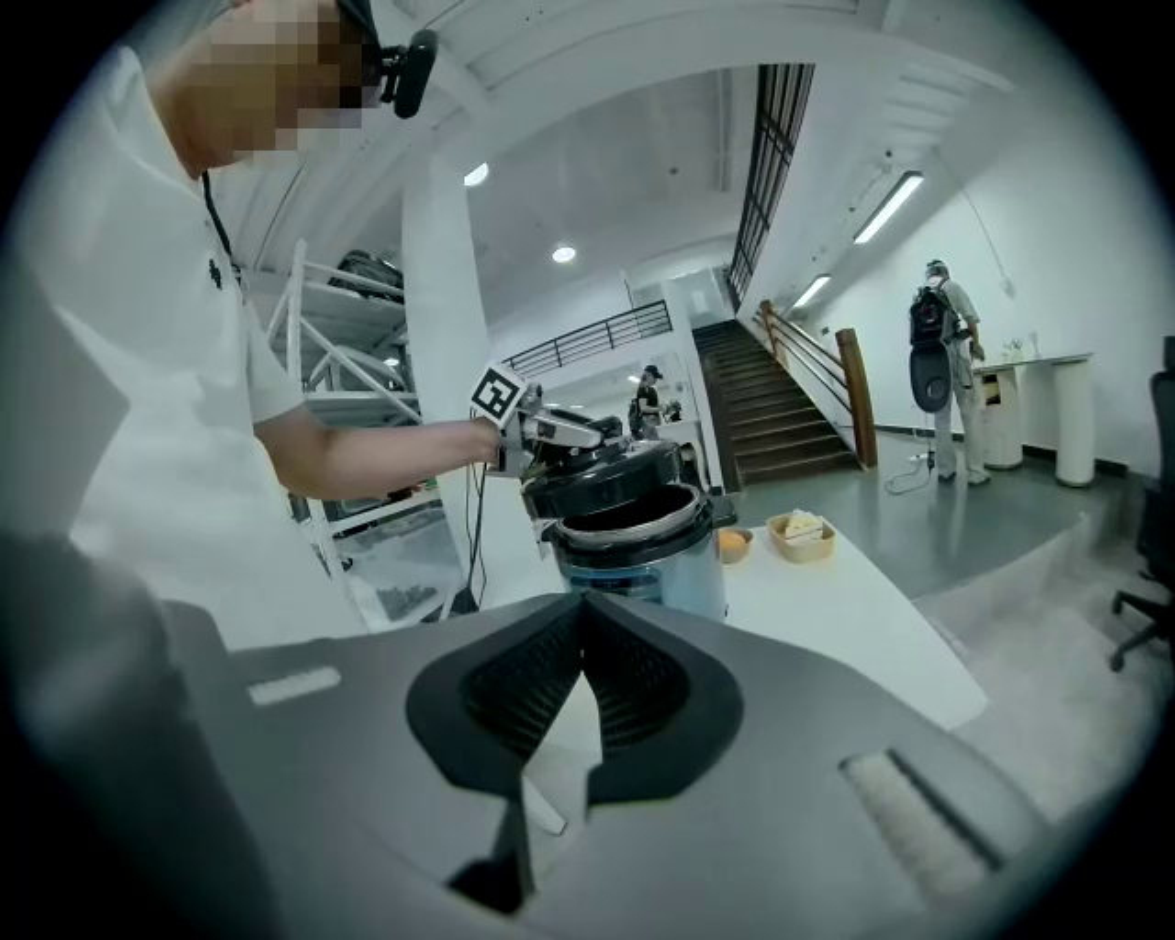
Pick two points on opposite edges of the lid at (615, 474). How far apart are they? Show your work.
True size ~ 19.3 cm
Edges: (527, 504), (678, 453)
Size in the image = sqrt((678 - 527)**2 + (504 - 453)**2) = 159 px
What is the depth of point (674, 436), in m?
2.735
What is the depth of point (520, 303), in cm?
708.7
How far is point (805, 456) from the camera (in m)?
2.350
